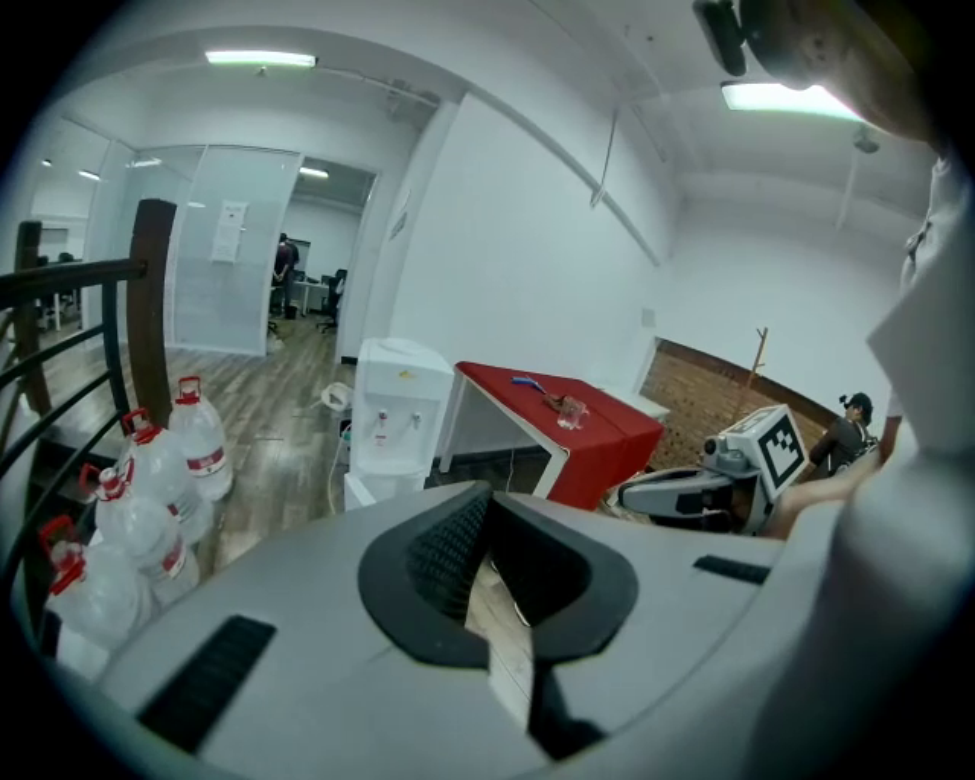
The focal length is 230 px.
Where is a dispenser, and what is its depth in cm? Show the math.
Pixel: (395, 416)
Opposite edges: (351, 420), (441, 431)
Size in pixels = √((441 − 351)² + (431 − 420)²) = 91 px
Real size ≈ 29.5 cm
Distance from the camera = focal length × real size / size in pixels = 230 × 29.5 / 91 = 74.6 cm
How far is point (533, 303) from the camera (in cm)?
135.4
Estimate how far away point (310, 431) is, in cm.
135.4
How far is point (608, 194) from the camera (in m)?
1.254
